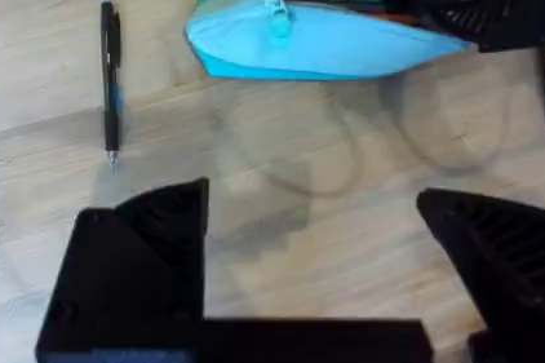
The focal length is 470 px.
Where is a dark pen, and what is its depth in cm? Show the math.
Pixel: (111, 22)
Endpoints: (111, 1), (111, 164)
Apparent size = 164 − 1 = 163 px
Real size ≈ 14.0 cm
Distance = focal length × real size ÷ apparent size = 470 × 14.0 ÷ 163 = 40.4 cm
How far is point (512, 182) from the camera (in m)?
0.49
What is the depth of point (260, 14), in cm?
34.9
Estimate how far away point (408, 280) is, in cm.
46.6
